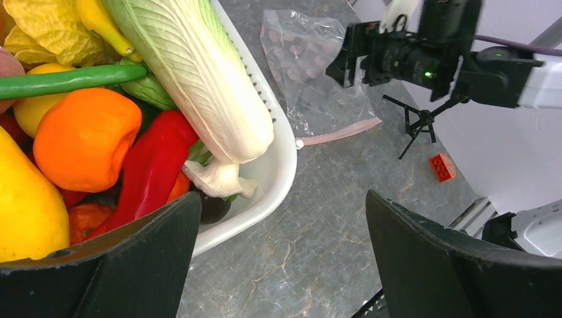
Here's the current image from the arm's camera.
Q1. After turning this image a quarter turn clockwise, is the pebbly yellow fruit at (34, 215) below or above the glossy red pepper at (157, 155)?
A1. above

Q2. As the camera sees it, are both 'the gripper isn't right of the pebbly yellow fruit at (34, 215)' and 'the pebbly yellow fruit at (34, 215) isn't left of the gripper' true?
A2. no

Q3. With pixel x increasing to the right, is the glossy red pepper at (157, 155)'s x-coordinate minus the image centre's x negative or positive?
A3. negative

